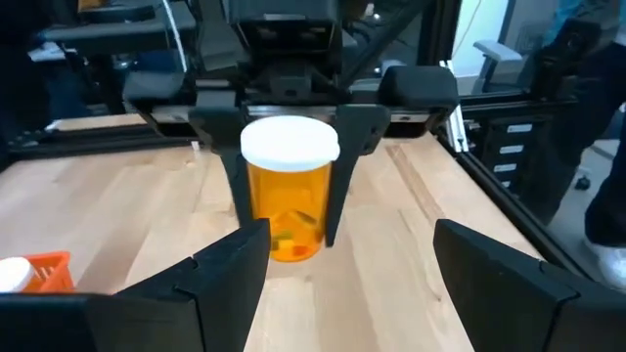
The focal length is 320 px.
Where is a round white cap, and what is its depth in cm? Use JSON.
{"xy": [290, 143], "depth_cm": 14.8}
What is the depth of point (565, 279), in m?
0.06
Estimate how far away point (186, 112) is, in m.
0.20
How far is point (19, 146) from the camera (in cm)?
53.2
